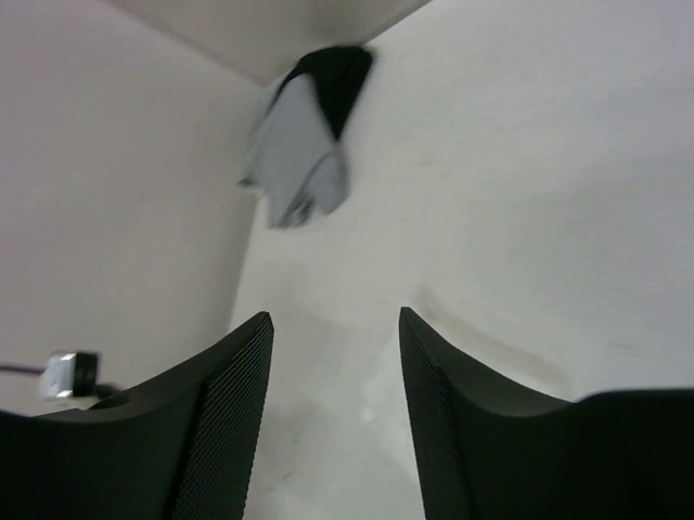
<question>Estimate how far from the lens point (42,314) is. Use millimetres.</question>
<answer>635 millimetres.</answer>
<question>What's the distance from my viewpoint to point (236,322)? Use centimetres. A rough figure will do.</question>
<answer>72 centimetres.</answer>
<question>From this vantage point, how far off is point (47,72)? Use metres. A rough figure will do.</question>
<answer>0.63 metres.</answer>
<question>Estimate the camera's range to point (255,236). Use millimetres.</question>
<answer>743 millimetres.</answer>
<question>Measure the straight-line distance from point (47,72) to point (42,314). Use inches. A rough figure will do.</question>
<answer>14 inches.</answer>
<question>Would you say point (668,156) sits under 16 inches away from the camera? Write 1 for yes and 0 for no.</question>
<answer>1</answer>
